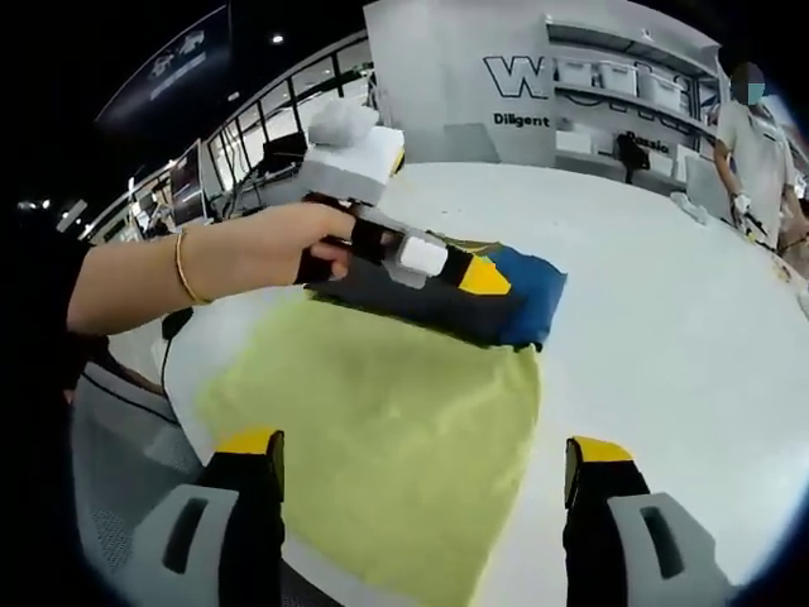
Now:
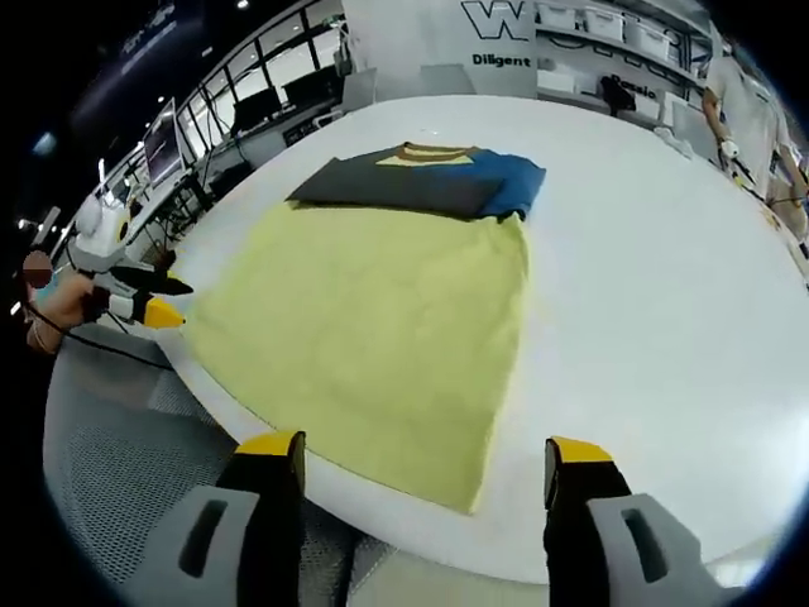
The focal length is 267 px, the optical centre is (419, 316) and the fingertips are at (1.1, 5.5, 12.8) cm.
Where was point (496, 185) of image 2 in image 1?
[516, 304]
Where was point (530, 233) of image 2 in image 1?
[545, 365]
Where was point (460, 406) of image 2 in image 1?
[460, 541]
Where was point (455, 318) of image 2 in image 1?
[463, 462]
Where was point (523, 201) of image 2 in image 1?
[542, 326]
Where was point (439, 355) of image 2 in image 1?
[445, 497]
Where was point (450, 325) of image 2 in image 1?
[458, 469]
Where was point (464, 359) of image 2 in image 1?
[467, 502]
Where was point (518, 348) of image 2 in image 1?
[520, 490]
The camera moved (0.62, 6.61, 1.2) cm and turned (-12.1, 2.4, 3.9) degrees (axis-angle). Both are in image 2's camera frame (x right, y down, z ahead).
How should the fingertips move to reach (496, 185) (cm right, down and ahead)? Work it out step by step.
Match in image 1: (516, 304)
Lens distortion: too large to triangulate
Depth by eye ≈ 27.3 cm
Right of the camera ≈ 8.9 cm
Down from the camera ≈ -15.2 cm
From the fingertips = (right, down, depth) − fingertips = (8.9, -15.2, 27.3) − (1.1, 5.5, 12.8) = (7.8, -20.7, 14.5) cm
Between the fingers? no
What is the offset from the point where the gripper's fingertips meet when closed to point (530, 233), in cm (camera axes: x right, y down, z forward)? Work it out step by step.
Match in image 1: (545, 365)
Lens distortion: too large to triangulate
Depth by eye ≈ 22.6 cm
Right of the camera ≈ 10.4 cm
Down from the camera ≈ -7.8 cm
From the fingertips = (right, down, depth) − fingertips = (10.4, -7.8, 22.6) − (1.1, 5.5, 12.8) = (9.3, -13.3, 9.8) cm
Between the fingers? no
